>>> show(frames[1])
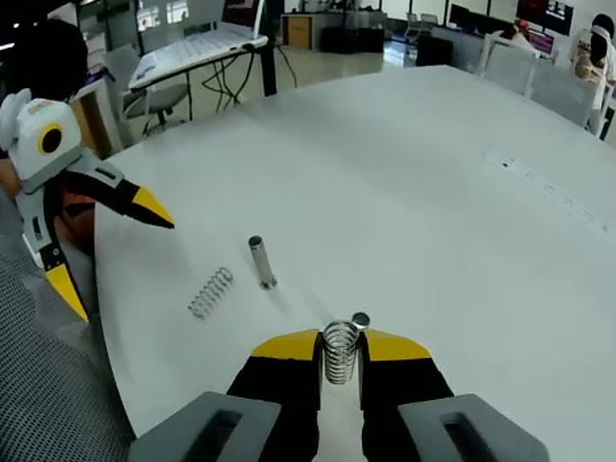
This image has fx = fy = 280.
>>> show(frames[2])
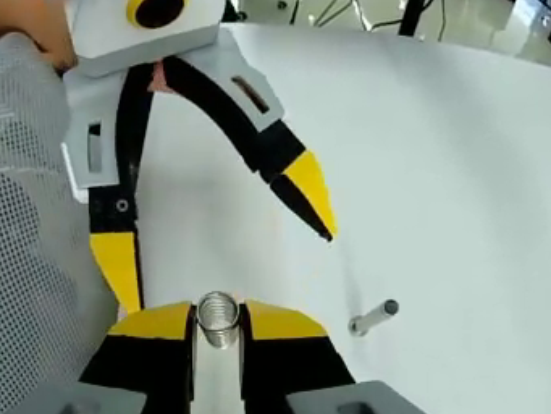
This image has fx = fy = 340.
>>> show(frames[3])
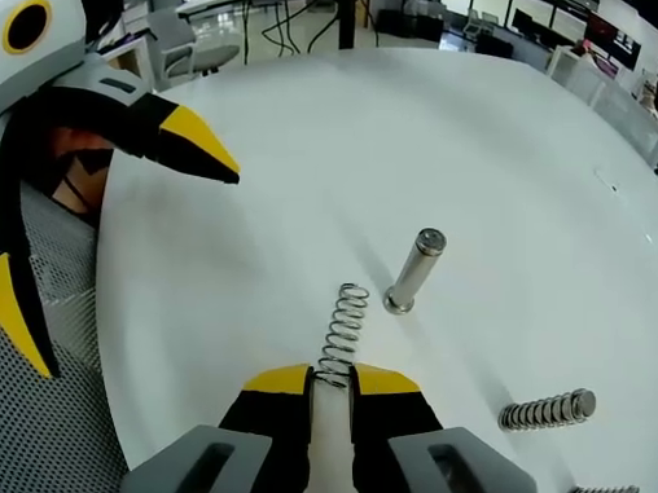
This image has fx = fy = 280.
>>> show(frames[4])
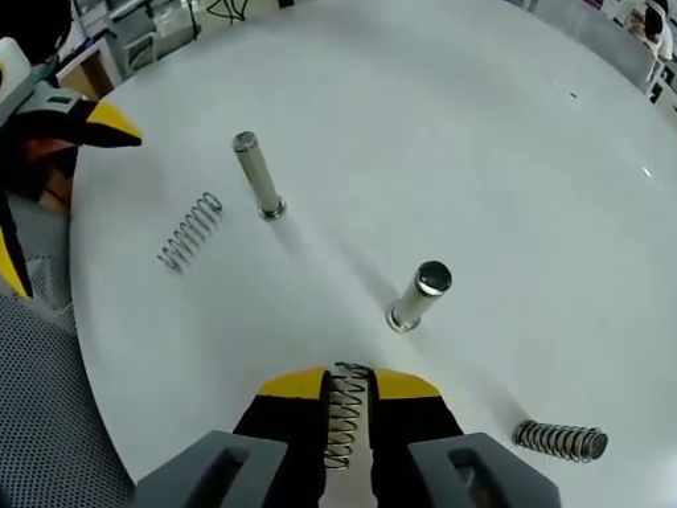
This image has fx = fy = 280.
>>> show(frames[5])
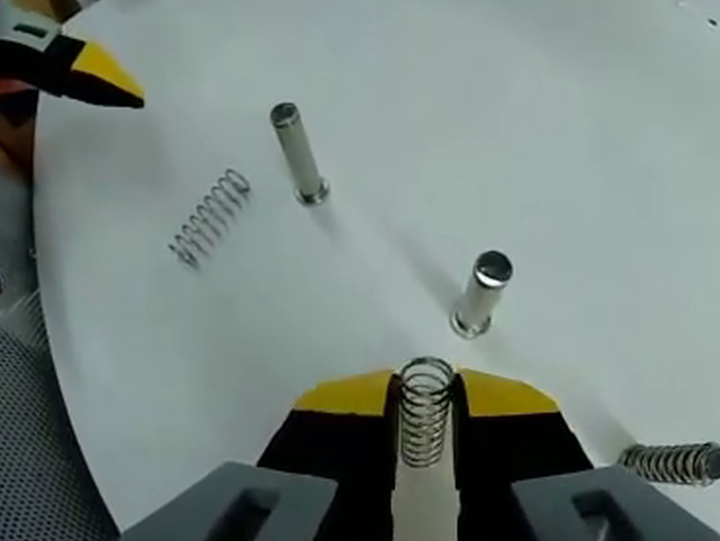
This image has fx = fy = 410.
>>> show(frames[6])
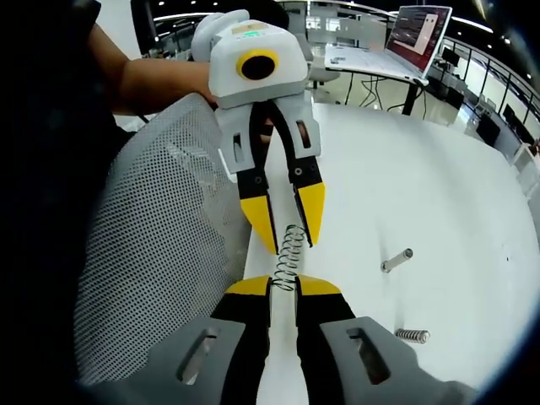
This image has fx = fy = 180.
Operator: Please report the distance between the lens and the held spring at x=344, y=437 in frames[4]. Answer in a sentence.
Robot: Along the camera's viewing axis, the held spring at x=344, y=437 in frames[4] is 10.9 cm out.
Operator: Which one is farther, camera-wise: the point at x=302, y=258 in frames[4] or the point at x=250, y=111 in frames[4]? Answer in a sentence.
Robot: Given the point at x=302, y=258 in frames[4] and the point at x=250, y=111 in frames[4], the farther one from the lens is the point at x=250, y=111 in frames[4].
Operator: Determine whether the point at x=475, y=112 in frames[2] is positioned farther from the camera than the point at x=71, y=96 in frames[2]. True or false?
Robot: True.
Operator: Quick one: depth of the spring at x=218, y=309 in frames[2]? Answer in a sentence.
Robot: The spring at x=218, y=309 in frames[2] has a depth from the camera of 12.4 cm.
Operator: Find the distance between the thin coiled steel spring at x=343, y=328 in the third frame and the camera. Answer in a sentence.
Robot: From the lens, the thin coiled steel spring at x=343, y=328 in the third frame is about 13.5 cm away.
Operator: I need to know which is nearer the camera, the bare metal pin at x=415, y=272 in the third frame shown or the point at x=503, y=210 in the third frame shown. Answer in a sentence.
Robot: In the comparison between the bare metal pin at x=415, y=272 in the third frame shown and the point at x=503, y=210 in the third frame shown, the closer to the camera is the bare metal pin at x=415, y=272 in the third frame shown.
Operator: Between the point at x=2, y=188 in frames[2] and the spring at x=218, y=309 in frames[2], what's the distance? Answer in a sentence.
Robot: Taking depth into account, the point at x=2, y=188 in frames[2] and the spring at x=218, y=309 in frames[2] are 15.9 cm apart.
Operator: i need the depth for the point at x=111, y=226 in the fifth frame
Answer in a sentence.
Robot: The camera depth at the point at x=111, y=226 in the fifth frame is 21.0 cm.
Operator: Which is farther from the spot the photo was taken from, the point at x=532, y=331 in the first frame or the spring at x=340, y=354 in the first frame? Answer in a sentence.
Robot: Comparing the point at x=532, y=331 in the first frame with the spring at x=340, y=354 in the first frame, the object at greater depth is the point at x=532, y=331 in the first frame.
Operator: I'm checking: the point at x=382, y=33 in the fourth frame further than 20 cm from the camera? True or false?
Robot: True.
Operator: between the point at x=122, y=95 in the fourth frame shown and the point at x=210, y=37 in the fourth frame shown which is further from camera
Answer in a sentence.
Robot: Seen from the camera, of the point at x=122, y=95 in the fourth frame shown and the point at x=210, y=37 in the fourth frame shown the further one is the point at x=210, y=37 in the fourth frame shown.
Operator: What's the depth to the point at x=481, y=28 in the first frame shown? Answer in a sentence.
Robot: The range from the camera to the point at x=481, y=28 in the first frame shown is 308.0 cm.
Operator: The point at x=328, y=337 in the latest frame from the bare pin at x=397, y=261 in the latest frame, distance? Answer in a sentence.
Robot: The bare pin at x=397, y=261 in the latest frame lies at a distance from the point at x=328, y=337 in the latest frame of about 15.9 cm.
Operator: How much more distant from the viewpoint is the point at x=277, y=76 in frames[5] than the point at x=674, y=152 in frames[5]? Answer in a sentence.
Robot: The depth gap between the point at x=674, y=152 in frames[5] and the farther point at x=277, y=76 in frames[5] is 5.8 cm.
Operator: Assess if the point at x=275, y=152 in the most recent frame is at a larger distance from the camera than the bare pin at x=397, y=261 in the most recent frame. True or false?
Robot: True.
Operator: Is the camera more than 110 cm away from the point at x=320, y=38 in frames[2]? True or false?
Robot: False.
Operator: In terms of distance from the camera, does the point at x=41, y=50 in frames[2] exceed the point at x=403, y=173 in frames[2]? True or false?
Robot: False.
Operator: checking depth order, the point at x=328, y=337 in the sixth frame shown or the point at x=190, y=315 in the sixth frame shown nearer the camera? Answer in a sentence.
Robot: Looking at the point at x=328, y=337 in the sixth frame shown and the point at x=190, y=315 in the sixth frame shown, the camera sits closer to the point at x=328, y=337 in the sixth frame shown.
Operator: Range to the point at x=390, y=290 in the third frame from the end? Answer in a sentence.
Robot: The range from the camera to the point at x=390, y=290 in the third frame from the end is 14.0 cm.
